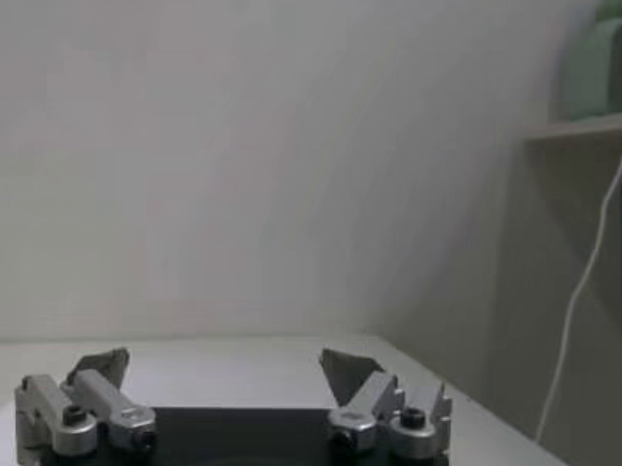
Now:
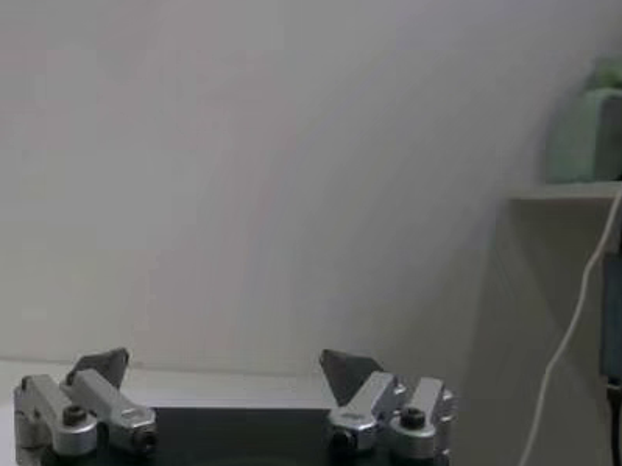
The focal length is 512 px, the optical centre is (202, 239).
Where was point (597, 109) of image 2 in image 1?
[609, 41]
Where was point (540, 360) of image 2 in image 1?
[563, 295]
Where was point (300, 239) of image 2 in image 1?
[319, 198]
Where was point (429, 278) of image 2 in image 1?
[448, 224]
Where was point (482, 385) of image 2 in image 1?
[507, 324]
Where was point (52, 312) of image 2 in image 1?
[88, 290]
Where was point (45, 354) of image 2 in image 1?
[86, 331]
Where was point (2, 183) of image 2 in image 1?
[28, 171]
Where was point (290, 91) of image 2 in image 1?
[298, 53]
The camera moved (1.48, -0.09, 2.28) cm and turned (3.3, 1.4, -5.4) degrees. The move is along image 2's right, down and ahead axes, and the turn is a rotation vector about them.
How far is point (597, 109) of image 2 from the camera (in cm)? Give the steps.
Match in image 1: (609, 41)
Lens distortion: small
Without the rotation = (609, 41) rotated by (-3.3, -1.4, 5.4) degrees = (597, 114)
Shift in y = 114 − 109 = 5 px, too small to triangulate
Estimated depth ≈ 66.4 cm
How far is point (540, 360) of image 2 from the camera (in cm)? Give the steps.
Match in image 1: (563, 295)
Lens distortion: small
Without the rotation = (563, 295) rotated by (-3.3, -1.4, 5.4) degrees = (540, 357)
Shift in y = 357 − 360 = -3 px, too small to triangulate
Estimated depth ≈ 74.1 cm
